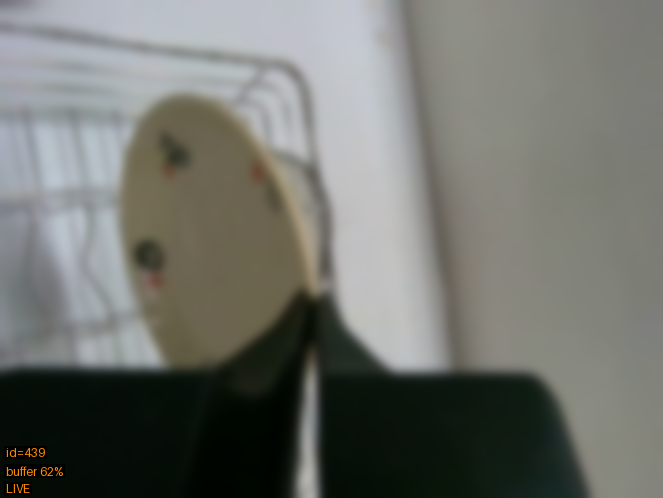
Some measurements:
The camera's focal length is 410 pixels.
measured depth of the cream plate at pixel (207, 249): 200 millimeters.
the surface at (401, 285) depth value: 559 millimeters.
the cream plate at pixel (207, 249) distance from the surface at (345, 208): 316 millimeters.
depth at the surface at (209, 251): 199 millimeters.
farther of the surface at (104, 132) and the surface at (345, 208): The surface at (345, 208).
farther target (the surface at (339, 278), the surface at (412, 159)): The surface at (412, 159).
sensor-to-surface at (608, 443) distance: 467 millimeters.
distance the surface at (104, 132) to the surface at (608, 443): 622 millimeters.
